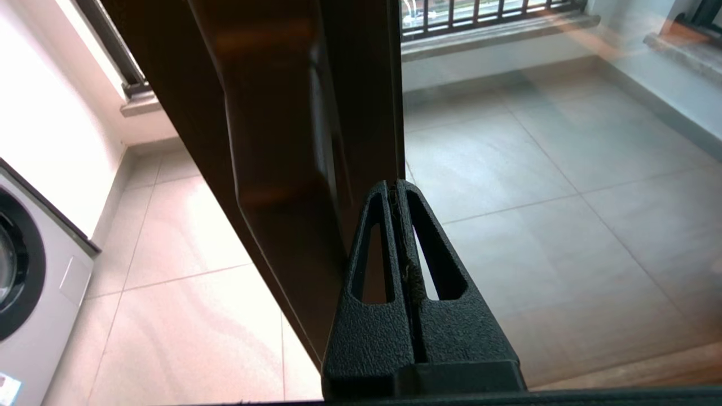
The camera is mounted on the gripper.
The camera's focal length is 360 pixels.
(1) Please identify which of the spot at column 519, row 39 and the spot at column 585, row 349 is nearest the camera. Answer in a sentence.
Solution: Checking the spot at column 519, row 39 against the spot at column 585, row 349, the one with less depth is the spot at column 585, row 349.
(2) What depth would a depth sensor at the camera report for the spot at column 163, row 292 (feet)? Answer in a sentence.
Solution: Measured from the camera, the spot at column 163, row 292 is 4.3 ft away.
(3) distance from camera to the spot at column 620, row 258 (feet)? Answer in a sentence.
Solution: As far as I can tell, the spot at column 620, row 258 is 4.1 ft from the camera.
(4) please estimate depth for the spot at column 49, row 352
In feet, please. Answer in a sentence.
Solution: The spot at column 49, row 352 has a depth from the camera of 3.7 ft.
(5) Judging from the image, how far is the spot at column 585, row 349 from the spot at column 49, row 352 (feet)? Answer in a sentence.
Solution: As the crow flies, the spot at column 585, row 349 to the spot at column 49, row 352 is 5.4 ft.
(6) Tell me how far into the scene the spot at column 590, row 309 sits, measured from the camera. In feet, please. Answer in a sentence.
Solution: The picture puts the spot at column 590, row 309 at a depth of 3.8 ft.
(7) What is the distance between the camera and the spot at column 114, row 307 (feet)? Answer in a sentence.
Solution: Measured from the camera, the spot at column 114, row 307 is 4.2 ft away.
